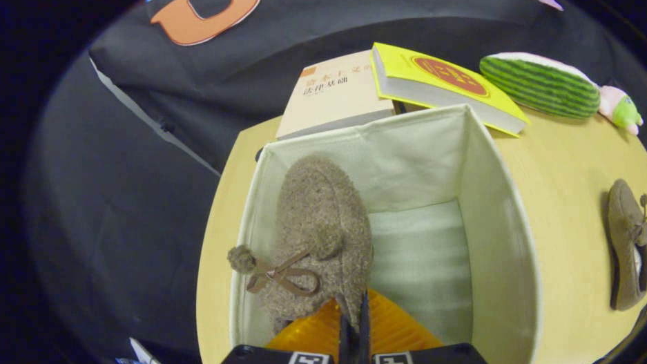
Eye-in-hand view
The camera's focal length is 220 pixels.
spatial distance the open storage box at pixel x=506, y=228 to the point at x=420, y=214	153 millimeters
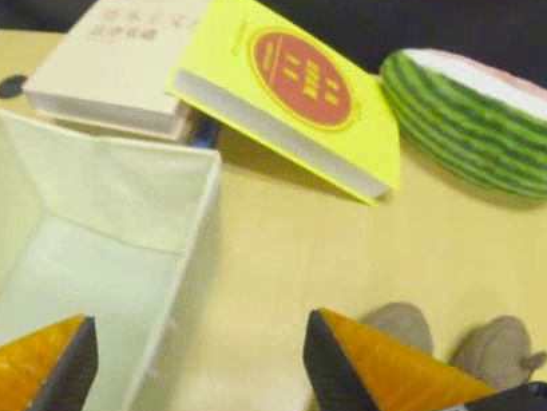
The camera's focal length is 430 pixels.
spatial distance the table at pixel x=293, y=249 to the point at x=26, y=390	346 millimeters
